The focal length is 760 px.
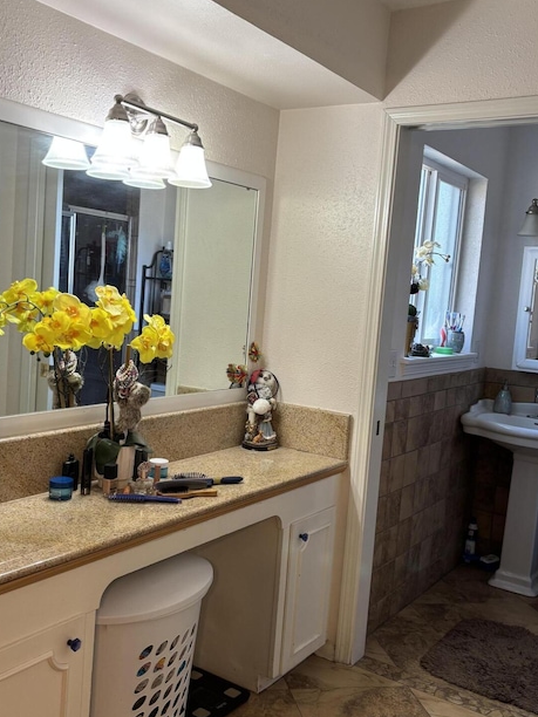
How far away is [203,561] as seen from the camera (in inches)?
89.9

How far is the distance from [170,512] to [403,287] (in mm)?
1589

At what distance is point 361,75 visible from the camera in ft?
8.56

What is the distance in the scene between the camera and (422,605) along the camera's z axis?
3643mm

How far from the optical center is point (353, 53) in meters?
2.54

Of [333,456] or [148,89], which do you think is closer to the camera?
[148,89]

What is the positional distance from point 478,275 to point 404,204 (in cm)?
120

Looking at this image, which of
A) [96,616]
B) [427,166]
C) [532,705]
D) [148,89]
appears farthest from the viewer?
[427,166]

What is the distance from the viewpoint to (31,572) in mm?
1603

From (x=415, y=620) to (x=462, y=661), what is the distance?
1.33ft

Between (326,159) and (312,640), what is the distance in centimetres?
180

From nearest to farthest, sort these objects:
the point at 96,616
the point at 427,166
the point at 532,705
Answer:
the point at 96,616, the point at 532,705, the point at 427,166

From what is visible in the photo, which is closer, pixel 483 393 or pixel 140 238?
pixel 140 238

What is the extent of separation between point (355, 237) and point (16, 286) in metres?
1.31

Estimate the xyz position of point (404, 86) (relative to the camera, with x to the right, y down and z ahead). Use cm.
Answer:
(48, -96, 272)

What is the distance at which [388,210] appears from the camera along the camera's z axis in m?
2.77

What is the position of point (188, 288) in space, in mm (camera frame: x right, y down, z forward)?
(-285, -245, 2678)

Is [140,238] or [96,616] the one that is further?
[140,238]

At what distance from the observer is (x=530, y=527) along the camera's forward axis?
12.7ft

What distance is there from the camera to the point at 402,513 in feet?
11.4

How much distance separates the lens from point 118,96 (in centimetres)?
222

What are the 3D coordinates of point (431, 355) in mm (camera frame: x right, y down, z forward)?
(793, -14, 3750)

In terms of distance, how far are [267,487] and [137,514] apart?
53 cm
